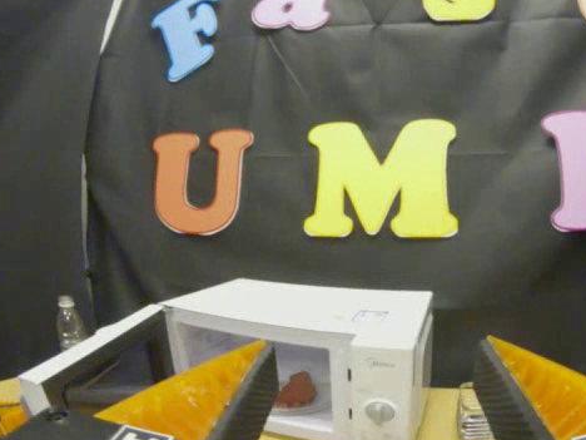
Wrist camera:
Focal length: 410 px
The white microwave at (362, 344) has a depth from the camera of forty-eight centimetres.
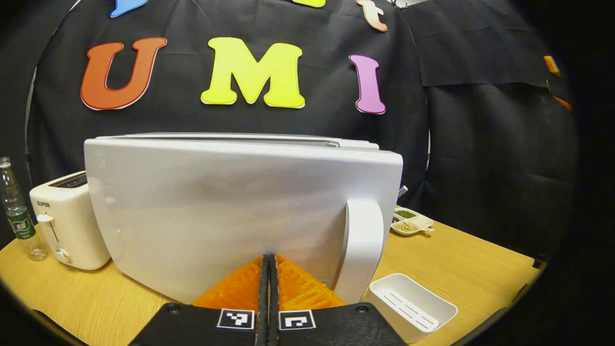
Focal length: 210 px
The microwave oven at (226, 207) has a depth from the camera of thirteen centimetres.
